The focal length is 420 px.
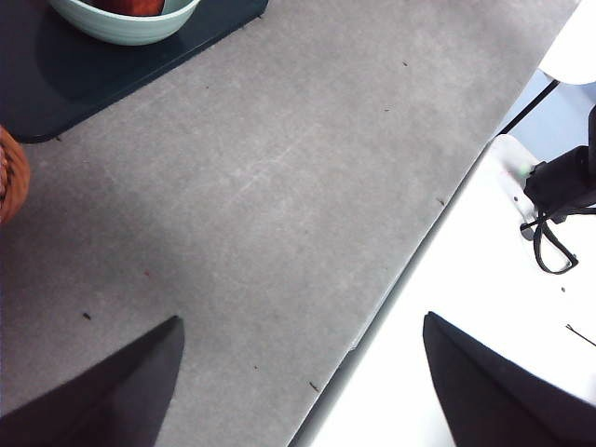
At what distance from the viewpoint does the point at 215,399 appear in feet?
0.910

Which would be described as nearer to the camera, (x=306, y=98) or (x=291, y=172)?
(x=291, y=172)

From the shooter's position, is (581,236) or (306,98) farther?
(581,236)

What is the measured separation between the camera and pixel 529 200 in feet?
1.566

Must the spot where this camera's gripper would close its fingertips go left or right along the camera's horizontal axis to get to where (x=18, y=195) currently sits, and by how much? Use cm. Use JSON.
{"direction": "left", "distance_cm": 14.4}

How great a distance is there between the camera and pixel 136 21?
279 millimetres

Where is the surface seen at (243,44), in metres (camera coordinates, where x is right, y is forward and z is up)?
(-0.055, 0.381, 0.161)

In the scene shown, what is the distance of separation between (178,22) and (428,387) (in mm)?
340

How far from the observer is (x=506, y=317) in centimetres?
40.7

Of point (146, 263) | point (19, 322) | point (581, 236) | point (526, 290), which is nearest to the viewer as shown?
point (19, 322)

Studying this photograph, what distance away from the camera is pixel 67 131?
293 mm

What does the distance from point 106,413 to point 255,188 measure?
0.865 feet

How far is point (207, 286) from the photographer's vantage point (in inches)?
11.74

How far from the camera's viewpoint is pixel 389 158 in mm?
411

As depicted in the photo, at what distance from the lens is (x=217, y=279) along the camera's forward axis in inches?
11.92

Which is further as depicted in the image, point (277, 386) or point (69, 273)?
point (277, 386)

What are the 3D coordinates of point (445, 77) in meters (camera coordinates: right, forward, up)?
(0.161, 0.487, 0.168)

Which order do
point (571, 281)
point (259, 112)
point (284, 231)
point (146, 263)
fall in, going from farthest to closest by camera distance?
point (571, 281) → point (259, 112) → point (284, 231) → point (146, 263)

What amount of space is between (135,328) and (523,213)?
1.334 ft

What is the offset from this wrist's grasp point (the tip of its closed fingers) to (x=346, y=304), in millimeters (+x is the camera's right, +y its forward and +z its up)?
(33, 216, -35)

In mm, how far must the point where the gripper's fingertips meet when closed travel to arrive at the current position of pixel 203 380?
184

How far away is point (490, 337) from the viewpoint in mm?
391

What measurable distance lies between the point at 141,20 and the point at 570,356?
0.483 metres

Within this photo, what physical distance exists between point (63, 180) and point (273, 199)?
0.483 feet

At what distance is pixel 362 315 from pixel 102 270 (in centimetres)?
19.5

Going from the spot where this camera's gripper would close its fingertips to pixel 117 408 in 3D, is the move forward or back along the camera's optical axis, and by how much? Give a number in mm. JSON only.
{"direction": "back", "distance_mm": 36}

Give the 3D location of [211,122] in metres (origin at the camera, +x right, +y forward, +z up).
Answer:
(-0.075, 0.342, 0.082)
